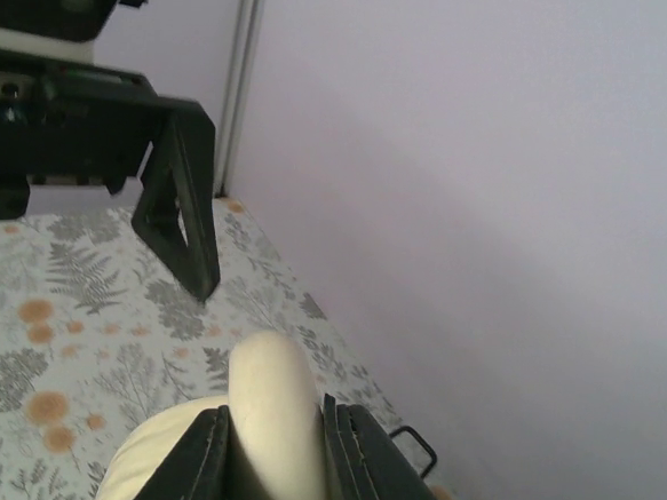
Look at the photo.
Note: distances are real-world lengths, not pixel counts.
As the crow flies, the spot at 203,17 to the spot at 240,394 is 77 cm.
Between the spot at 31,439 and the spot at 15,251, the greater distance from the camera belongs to the spot at 15,251.
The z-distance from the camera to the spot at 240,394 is 9 cm.
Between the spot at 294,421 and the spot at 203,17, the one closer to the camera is the spot at 294,421.
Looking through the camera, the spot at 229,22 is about 76 cm away.
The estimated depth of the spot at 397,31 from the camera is 55 cm.
